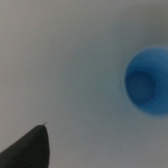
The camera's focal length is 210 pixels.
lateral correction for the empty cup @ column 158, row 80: right by 63mm
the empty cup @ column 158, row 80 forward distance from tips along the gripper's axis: 154mm
